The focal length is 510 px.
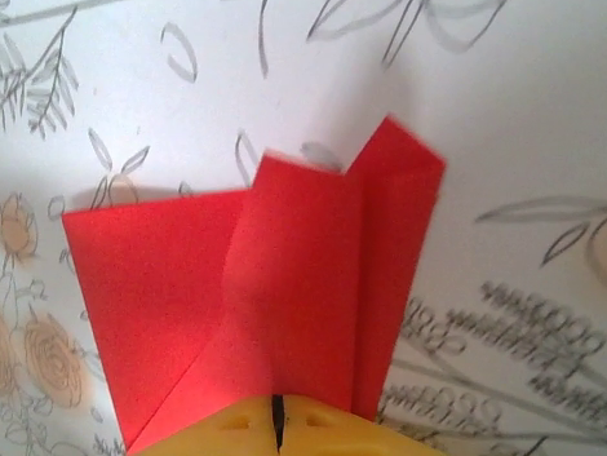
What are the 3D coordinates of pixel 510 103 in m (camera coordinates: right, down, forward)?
(0.025, -0.015, 0.063)

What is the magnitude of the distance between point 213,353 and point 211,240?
0.02 meters

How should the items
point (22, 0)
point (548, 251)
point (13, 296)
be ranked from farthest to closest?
point (13, 296) → point (22, 0) → point (548, 251)

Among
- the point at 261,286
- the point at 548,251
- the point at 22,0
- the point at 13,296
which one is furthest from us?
the point at 13,296

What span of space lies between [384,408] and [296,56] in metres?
0.06

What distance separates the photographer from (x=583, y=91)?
5.9cm

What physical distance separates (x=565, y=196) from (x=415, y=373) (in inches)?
1.34

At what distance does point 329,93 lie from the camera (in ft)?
0.24

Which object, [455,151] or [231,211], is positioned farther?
[231,211]

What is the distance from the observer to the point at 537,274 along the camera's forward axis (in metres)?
0.07

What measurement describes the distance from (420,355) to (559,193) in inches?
1.22

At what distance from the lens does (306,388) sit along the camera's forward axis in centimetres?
8.6

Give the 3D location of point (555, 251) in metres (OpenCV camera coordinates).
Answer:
(0.031, 0.003, 0.064)

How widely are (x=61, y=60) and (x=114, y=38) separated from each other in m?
0.02

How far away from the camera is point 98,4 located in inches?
3.71

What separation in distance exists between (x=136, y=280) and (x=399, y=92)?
0.07 metres

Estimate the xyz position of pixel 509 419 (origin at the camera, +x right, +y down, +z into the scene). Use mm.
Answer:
(29, 27, 73)

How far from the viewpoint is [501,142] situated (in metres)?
0.06

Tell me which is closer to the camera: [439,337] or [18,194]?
[439,337]

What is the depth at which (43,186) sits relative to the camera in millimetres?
119

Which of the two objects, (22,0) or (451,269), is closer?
(451,269)

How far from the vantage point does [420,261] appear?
0.07 meters

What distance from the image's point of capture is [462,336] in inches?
2.88
